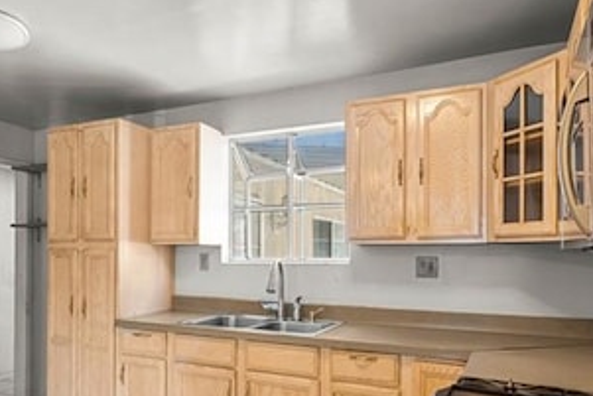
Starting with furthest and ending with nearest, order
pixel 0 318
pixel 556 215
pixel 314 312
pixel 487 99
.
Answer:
pixel 0 318 > pixel 314 312 > pixel 487 99 > pixel 556 215

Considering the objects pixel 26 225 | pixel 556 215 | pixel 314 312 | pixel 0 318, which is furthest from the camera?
pixel 0 318

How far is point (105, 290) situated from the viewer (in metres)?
3.16

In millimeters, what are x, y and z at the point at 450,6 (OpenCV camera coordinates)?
(641, -810, 2455)

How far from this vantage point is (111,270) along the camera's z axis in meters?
3.17

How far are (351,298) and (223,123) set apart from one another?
1502 mm

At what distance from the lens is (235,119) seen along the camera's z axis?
11.9 feet

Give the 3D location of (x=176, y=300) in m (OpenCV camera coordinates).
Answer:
(-0.89, 0.76, 3.64)

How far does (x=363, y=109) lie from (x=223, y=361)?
5.21 feet

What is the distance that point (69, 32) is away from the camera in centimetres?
249

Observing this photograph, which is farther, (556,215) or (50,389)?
(50,389)

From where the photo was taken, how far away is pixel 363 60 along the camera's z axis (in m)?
3.02

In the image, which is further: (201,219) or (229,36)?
(201,219)

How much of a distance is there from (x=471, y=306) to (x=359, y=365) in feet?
2.72

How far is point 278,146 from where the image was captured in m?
3.62

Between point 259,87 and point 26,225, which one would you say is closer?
point 259,87

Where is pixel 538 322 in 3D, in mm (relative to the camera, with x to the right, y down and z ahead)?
(1233, 661, 2810)

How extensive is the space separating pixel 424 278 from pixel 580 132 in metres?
1.95

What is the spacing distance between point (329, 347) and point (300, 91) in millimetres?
1716

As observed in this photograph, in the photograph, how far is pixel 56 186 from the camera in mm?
3414

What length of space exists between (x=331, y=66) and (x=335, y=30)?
0.48 metres

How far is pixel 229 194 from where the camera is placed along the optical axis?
366 centimetres

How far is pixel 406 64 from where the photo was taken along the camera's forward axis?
3113 millimetres
